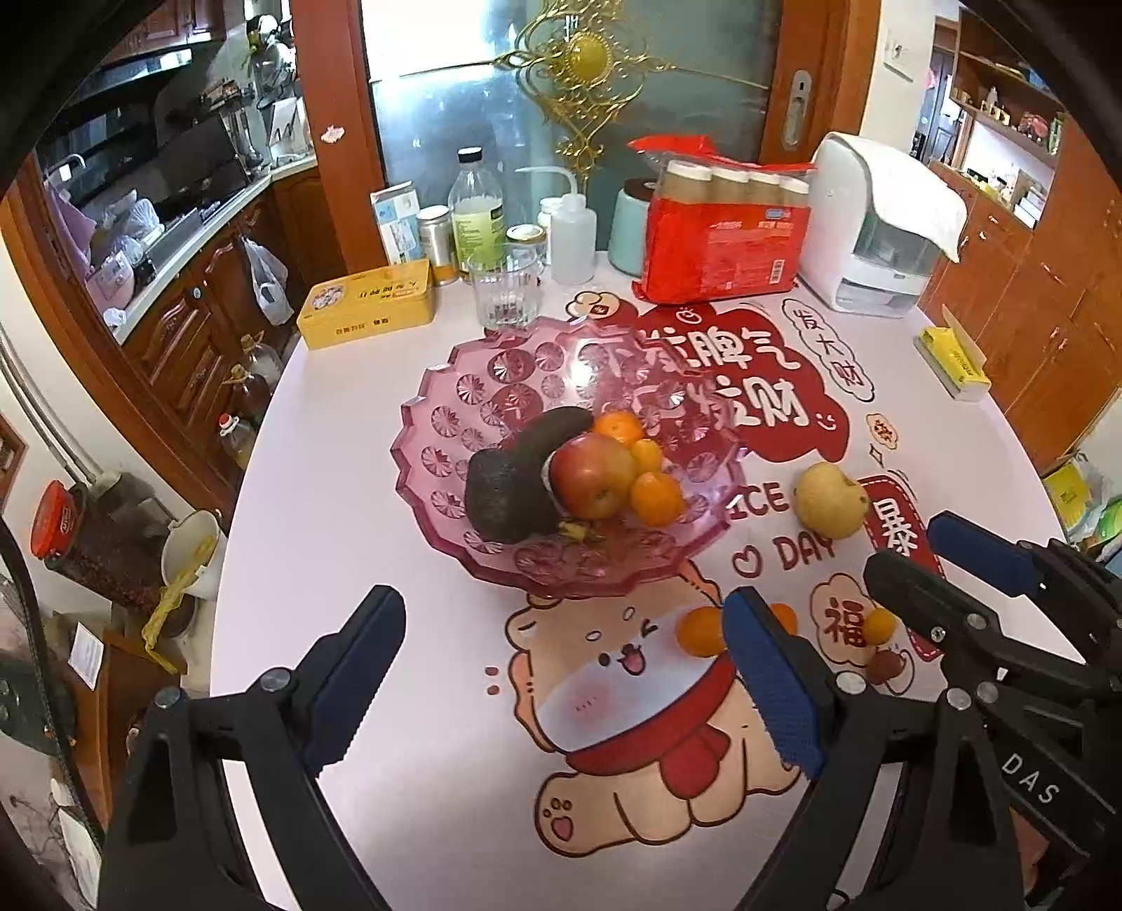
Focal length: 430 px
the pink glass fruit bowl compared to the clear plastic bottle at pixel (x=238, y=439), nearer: pink glass fruit bowl
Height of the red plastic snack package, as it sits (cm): 21.6
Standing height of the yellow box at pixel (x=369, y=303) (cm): 4.9
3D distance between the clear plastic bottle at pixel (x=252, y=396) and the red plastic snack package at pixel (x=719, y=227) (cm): 146.9
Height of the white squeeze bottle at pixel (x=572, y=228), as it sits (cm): 12.3
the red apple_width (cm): 6.5
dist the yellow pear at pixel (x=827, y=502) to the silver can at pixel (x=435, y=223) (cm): 56.6
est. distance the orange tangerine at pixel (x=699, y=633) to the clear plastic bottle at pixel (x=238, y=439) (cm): 147.0
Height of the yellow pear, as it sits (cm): 5.7
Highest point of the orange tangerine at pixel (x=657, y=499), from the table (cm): 6.5
